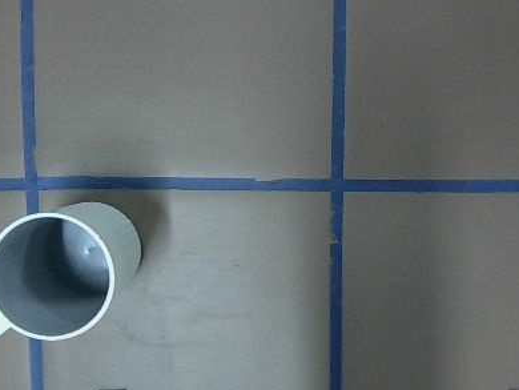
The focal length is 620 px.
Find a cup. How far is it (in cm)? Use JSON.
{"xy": [57, 266], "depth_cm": 49.2}
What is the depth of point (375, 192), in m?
0.484
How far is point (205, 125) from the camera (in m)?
0.482
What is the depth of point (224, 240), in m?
0.489
